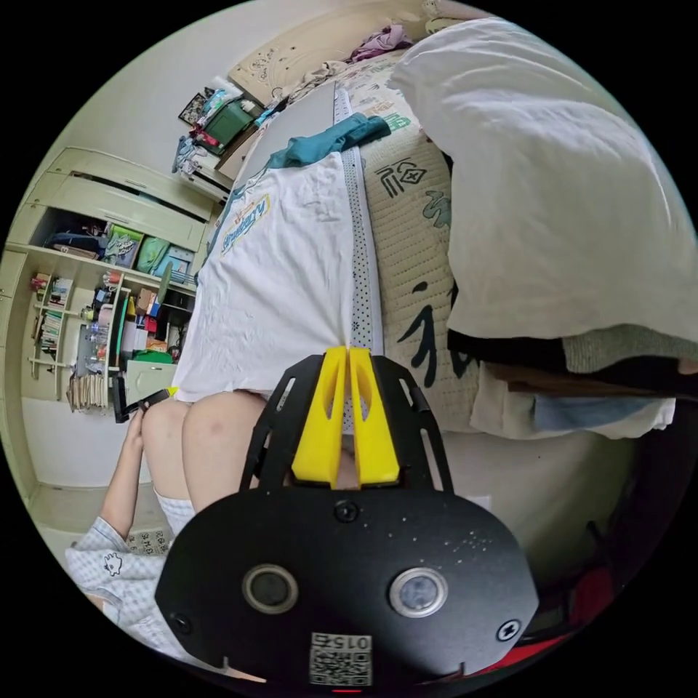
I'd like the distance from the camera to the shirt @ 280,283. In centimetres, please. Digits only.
34.0
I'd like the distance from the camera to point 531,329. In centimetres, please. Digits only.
9.7
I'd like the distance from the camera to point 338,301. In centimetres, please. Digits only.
26.8
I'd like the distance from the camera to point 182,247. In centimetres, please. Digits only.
195.1
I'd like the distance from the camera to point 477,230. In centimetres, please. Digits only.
11.0
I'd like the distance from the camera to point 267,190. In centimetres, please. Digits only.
45.1
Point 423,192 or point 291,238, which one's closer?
point 423,192
